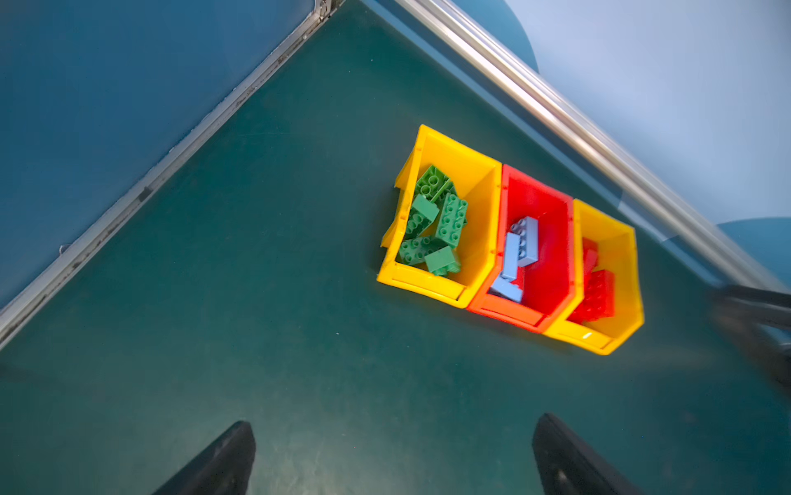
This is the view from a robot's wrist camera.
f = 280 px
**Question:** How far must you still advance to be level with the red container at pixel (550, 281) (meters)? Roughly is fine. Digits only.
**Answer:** 0.25

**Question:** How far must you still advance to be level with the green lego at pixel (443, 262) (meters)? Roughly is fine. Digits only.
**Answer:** 0.23

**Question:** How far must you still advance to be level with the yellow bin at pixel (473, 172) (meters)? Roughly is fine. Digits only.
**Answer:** 0.31

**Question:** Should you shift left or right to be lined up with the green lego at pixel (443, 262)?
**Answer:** right

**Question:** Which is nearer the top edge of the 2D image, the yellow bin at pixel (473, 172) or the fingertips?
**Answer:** the yellow bin at pixel (473, 172)

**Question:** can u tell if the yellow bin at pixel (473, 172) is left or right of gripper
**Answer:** right

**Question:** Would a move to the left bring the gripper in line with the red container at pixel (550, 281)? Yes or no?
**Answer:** no

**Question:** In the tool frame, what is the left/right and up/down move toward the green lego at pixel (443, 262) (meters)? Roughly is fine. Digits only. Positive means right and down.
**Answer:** (0.06, 0.06)

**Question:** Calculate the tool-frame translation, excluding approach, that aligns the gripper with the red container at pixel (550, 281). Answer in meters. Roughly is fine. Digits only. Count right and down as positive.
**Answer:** (0.21, 0.10)

